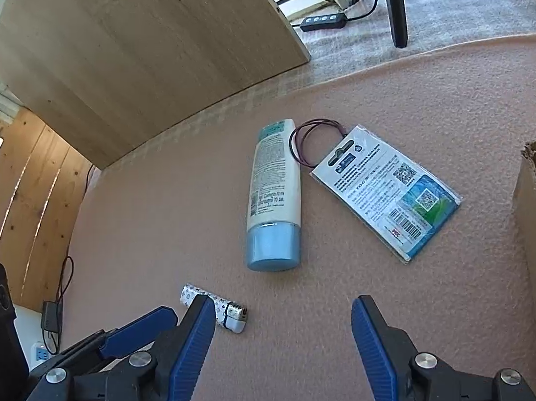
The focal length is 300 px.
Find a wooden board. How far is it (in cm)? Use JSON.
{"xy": [129, 20], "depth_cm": 28.7}
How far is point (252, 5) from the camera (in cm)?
26.4
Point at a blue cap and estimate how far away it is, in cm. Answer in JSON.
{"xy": [270, 245], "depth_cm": 21.8}
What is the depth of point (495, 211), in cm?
15.8
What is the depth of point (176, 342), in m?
0.086
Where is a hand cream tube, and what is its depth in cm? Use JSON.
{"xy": [273, 200], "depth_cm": 23.1}
